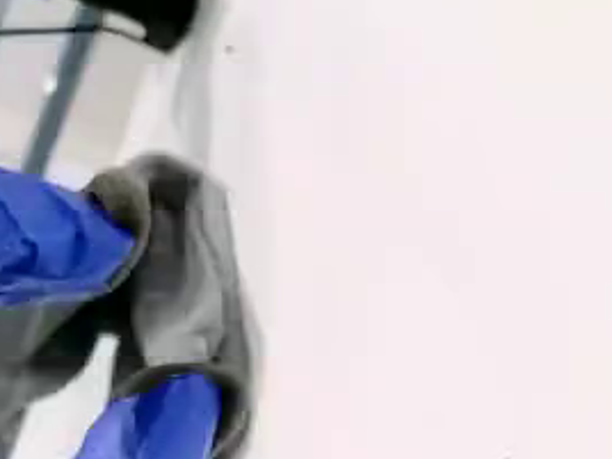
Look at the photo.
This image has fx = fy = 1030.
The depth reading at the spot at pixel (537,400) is 186 millimeters.
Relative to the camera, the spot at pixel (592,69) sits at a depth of 205 millimeters.
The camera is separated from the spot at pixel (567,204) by 198 millimeters.
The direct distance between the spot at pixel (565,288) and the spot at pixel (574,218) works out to 14 millimeters.
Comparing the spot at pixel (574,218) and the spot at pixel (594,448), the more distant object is the spot at pixel (574,218).
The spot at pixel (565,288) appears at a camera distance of 190 millimeters.
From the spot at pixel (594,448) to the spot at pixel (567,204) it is 50 millimeters.
